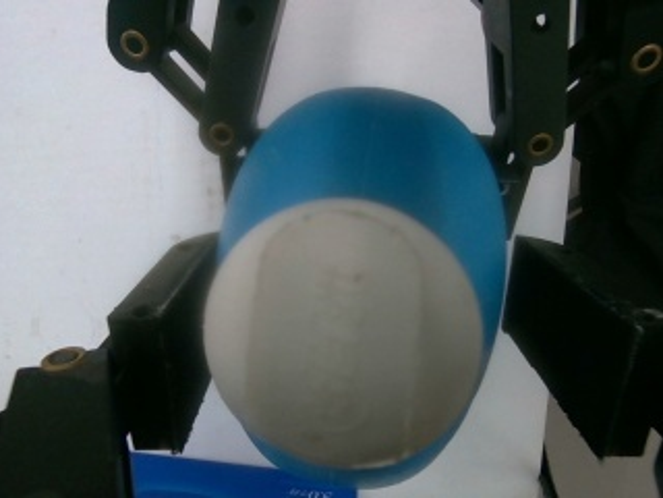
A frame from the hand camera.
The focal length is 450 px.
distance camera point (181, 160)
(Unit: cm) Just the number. 33.8
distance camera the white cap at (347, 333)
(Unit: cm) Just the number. 6.2
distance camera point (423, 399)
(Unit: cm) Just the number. 7.4
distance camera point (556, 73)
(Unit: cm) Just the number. 6.9
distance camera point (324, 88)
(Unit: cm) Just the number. 32.3
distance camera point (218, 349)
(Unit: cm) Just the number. 6.8
